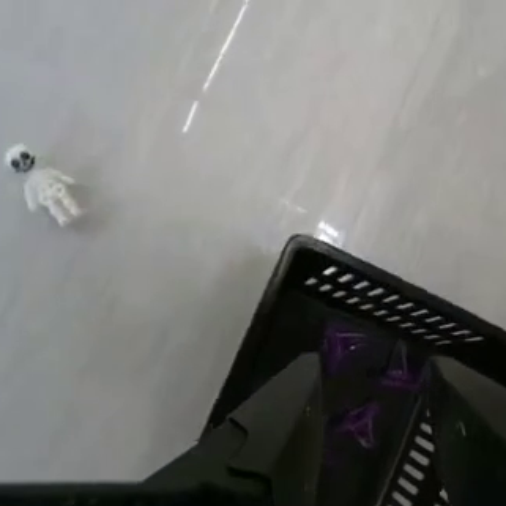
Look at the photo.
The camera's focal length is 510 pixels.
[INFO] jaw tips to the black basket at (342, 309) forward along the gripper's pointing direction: 12.1 cm.
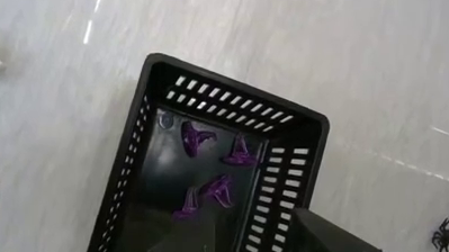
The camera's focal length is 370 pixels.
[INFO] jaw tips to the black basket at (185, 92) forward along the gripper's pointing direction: 12.1 cm.
